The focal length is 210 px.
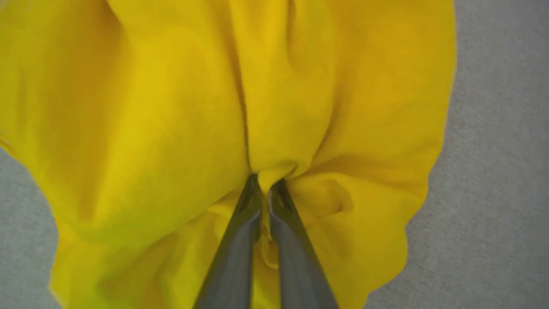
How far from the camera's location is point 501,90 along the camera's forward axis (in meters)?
0.14

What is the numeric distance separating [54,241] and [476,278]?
0.824ft

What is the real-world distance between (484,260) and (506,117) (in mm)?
97

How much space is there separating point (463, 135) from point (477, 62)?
5.8 cm

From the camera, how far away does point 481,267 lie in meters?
0.12

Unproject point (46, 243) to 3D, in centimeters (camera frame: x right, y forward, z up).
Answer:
(-12.8, 11.4, -5.4)

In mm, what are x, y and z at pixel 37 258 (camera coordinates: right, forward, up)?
(-134, 113, -62)

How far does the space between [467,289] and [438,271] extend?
0.02 metres

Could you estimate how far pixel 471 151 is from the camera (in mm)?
131

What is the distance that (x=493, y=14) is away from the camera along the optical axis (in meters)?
0.15

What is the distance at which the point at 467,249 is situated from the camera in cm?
12.3

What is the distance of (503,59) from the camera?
145mm

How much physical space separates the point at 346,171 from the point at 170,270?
0.325 feet

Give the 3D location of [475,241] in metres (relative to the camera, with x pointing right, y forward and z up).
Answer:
(0.126, 0.124, -0.057)

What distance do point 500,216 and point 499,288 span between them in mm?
46

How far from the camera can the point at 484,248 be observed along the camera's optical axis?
0.12 metres

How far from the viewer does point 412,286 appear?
119 millimetres

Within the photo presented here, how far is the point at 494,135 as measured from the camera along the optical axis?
134 mm
